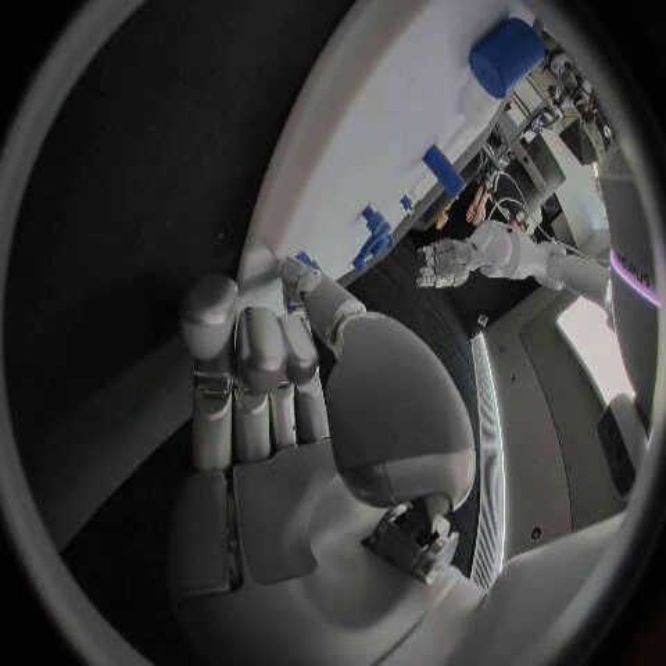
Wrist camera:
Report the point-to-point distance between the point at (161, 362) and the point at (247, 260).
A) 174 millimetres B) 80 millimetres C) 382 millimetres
B
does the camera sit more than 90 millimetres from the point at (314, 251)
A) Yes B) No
A
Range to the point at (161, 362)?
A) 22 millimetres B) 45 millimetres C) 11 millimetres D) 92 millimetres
D
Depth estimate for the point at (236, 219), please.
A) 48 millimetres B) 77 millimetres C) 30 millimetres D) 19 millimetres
B
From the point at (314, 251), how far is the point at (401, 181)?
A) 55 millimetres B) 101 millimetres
B
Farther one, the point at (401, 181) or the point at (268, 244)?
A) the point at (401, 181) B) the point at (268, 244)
A
